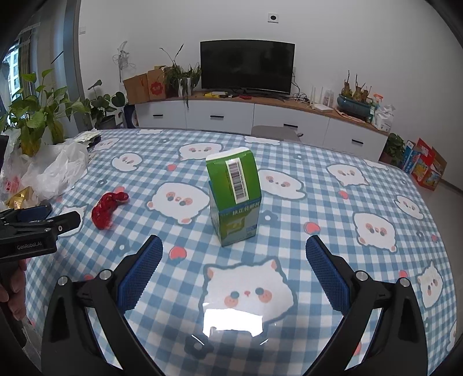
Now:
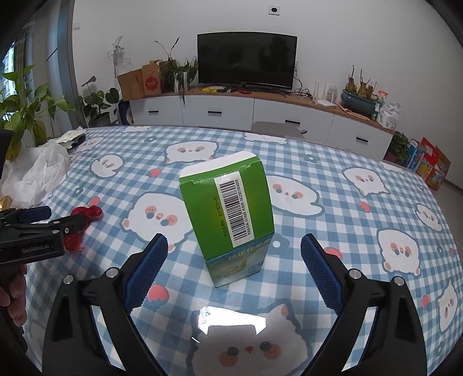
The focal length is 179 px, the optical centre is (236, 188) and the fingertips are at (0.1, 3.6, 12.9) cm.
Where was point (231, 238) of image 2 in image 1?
[234, 196]
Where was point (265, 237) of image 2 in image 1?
[255, 200]
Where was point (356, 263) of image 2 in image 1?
[332, 235]
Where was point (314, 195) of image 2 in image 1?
[299, 185]
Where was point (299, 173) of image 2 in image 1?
[288, 168]
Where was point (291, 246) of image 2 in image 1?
[279, 220]
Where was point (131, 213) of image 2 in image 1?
[154, 197]
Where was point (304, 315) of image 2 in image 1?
[289, 269]
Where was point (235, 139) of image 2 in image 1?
[236, 141]
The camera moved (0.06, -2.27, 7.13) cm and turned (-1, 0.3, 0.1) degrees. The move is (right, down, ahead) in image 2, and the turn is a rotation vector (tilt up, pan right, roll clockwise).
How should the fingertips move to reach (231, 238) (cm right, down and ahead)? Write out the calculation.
Match in image 1: (234, 196)
Lens distortion: small
Without the rotation = (234, 196) rotated by (1, -0.3, -0.1) degrees = (233, 193)
Parallax in y = 193 - 238 = -45 px
Pixels from centre = 193 - 188 = 5 px
Depth = (focal length * move down - pixels from centre * move ahead) / parallax = (179 * (-2.27) - 5 * 7.13) / (-45) = (-406.33 - 35.65) / (-45) = -441.98 / (-45) = 9.8 cm
Right of the camera = (x - centre x) * depth / focal length = (231 - 236) * 9.8 / 179 = -0.3 cm
Down from the camera = (y - centre y) * depth / focal length = (238 - 188) * 9.8 / 179 = 2.7 cm
From the fingertips = (right, down, depth) - fingertips = (-0.3, 2.7, 9.8) - (0.1, 3.6, 12.9) = (-0.4, -0.9, -3.1) cm
Would closing now pinch that exact spot? maybe
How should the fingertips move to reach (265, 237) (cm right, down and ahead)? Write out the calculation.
Match in image 1: (255, 200)
Lens distortion: small
Without the rotation = (255, 200) rotated by (1, -0.3, -0.1) degrees = (254, 197)
Parallax in y = 197 - 237 = -40 px
Pixels from centre = 197 - 188 = 9 px
Depth = (focal length * move down - pixels from centre * move ahead) / parallax = (179 * (-2.27) - 9 * 7.13) / (-40) = (-406.33 - 64.17) / (-40) = -470.5 / (-40) = 11.8 cm
Right of the camera: about 2.0 cm
Down from the camera: about 3.4 cm
From the fingertips = (right, down, depth) - fingertips = (2.0, 3.4, 11.8) - (0.1, 3.6, 12.9) = (1.9, -0.2, -1.1) cm
Would closing now pinch that exact spot? yes
